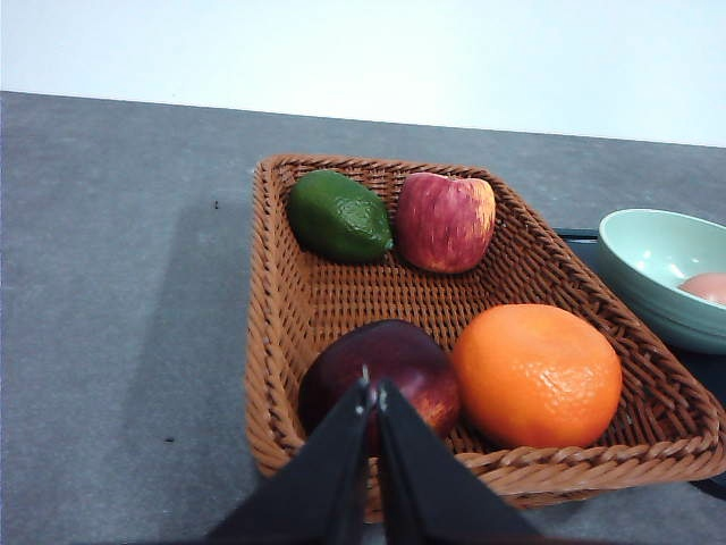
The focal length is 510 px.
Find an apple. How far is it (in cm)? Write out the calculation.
Pixel: (446, 221)
Edges: (395, 218), (494, 230)
Size in pixels = √((494 − 395)² + (230 − 218)²) = 100 px
Actual size ≈ 6.9 cm
Distance from the camera = focal length × actual size / size in pixels = 510 × 6.9 / 100 = 35.2 cm
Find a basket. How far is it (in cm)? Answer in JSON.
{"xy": [284, 329], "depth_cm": 23.7}
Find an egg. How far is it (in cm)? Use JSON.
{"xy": [707, 286], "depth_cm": 36.5}
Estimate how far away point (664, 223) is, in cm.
41.4
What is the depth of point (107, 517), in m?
0.210
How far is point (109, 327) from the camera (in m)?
0.303
